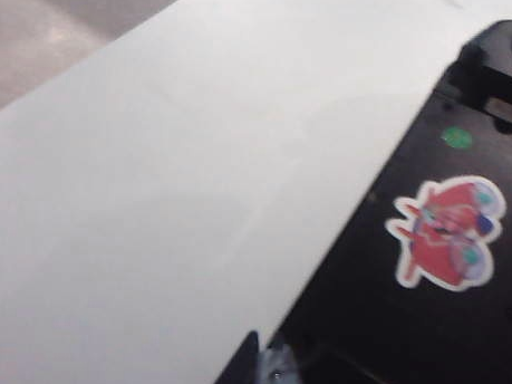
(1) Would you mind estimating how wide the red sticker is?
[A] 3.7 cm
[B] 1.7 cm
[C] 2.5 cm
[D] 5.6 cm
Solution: [A] 3.7 cm
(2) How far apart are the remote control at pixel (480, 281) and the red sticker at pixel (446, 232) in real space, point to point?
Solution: 1.8 cm
